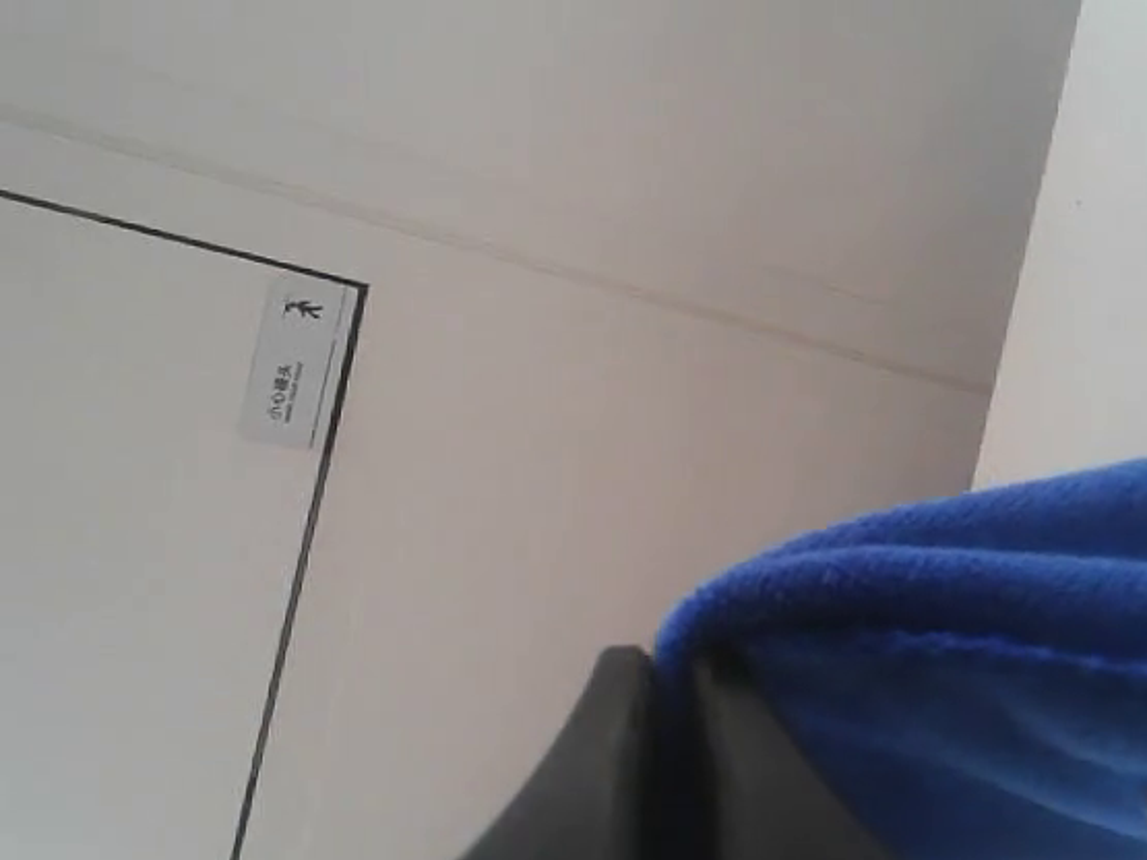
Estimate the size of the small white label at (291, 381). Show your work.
Actual size: about 12.2 cm
Edges: (278, 443), (315, 280)
Apparent size = sqrt((315 - 278)^2 + (443 - 280)^2) = 167 px
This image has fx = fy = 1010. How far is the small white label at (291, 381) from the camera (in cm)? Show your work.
Distance = focal length * actual size / apparent size = 1010 * 12.2 / 167 = 73.8 cm
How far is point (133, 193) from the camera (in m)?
0.70
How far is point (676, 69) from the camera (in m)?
0.81
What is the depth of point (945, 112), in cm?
86.8
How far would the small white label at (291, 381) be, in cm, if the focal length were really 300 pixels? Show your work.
Distance = focal length * actual size / apparent size = 300 * 12.2 / 167 = 21.9 cm
